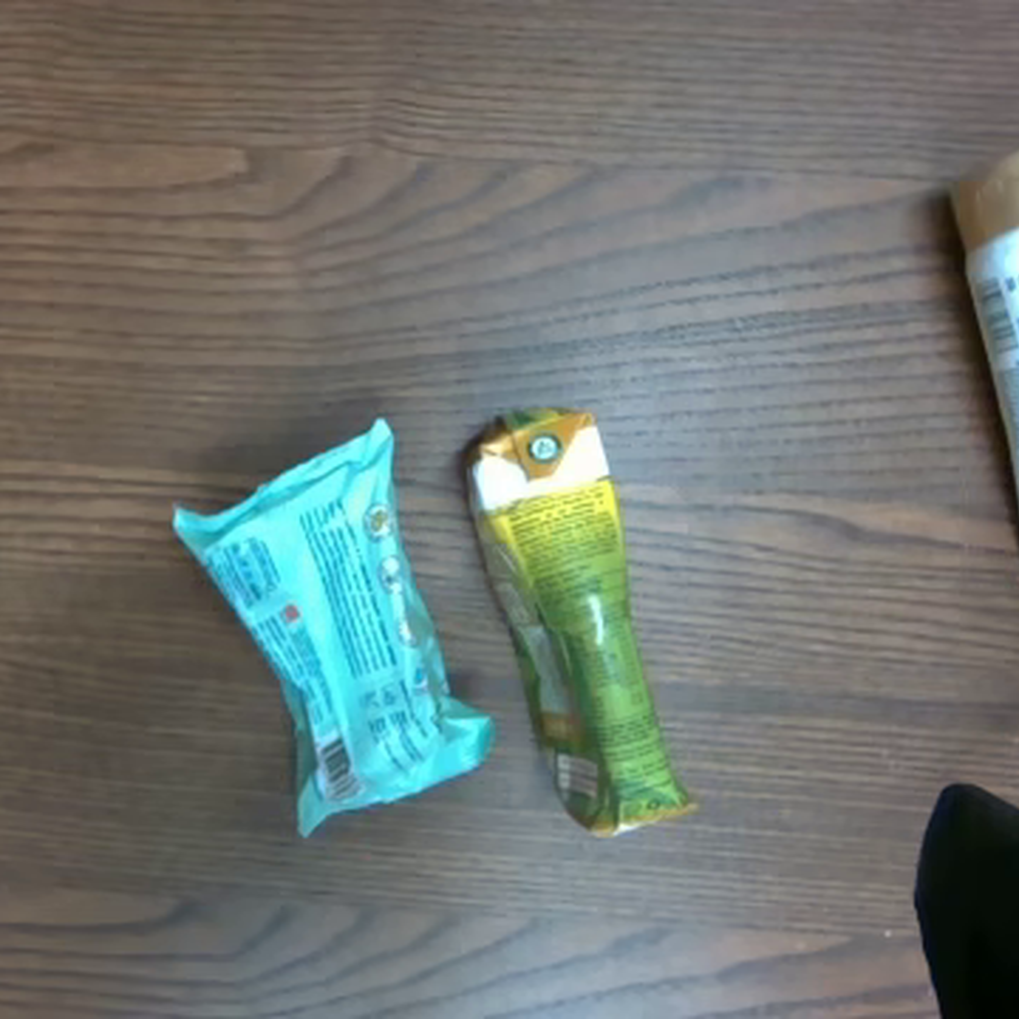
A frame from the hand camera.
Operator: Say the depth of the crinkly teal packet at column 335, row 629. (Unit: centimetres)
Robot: Roughly 31.5 cm.
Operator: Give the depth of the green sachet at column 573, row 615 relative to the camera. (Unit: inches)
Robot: 11.2 in, roughly.
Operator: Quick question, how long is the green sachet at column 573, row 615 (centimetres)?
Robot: It's about 13.5 cm long.
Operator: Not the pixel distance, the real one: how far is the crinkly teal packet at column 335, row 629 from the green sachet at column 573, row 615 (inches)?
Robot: 3.2 in or so.
